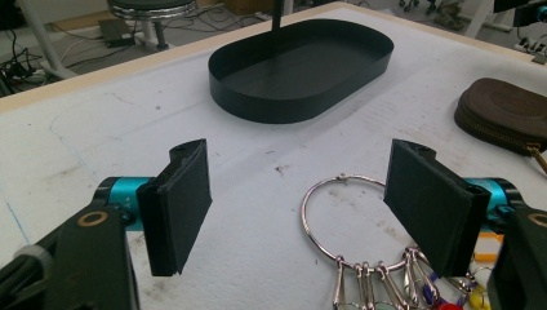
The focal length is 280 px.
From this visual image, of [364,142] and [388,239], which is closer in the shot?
[388,239]

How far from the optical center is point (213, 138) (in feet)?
0.89

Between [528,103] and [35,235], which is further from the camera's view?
[528,103]

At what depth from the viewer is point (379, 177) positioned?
24.8 centimetres

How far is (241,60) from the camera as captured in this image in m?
0.39

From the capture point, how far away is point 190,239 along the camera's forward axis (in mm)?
88

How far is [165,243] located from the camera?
7.5cm

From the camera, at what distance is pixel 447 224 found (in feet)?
0.25

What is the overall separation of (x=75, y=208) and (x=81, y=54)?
6.458 ft

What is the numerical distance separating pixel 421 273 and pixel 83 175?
266 mm

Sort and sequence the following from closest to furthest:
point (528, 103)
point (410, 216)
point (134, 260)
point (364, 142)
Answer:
1. point (410, 216)
2. point (134, 260)
3. point (364, 142)
4. point (528, 103)

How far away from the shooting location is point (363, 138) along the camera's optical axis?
0.942 feet

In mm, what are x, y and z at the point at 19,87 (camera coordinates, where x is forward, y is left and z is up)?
(1402, 1280, 342)

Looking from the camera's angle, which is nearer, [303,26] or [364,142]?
[364,142]

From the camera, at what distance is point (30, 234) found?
0.19 m

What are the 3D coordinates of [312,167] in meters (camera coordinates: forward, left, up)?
(0.252, -0.035, -0.011)

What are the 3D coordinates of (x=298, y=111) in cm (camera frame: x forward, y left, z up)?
(29.0, -2.6, 4.5)

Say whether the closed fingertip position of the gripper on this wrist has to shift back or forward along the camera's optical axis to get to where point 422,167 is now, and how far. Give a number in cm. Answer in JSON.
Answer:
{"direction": "back", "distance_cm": 2.6}

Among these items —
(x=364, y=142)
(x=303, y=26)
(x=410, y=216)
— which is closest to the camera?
(x=410, y=216)

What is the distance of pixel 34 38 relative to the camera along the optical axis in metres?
1.79

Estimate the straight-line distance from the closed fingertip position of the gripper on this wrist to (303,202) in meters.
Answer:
0.11

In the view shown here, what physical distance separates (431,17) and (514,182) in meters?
3.12

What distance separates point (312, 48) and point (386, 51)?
11.1 cm

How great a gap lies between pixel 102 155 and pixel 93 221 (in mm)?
211

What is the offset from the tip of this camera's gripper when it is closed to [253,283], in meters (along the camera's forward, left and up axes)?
(0.060, 0.022, -0.073)

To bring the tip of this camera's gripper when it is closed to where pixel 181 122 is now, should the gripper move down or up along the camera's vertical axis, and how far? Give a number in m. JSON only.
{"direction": "up", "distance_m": 0.041}

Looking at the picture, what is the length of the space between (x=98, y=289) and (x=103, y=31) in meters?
2.32
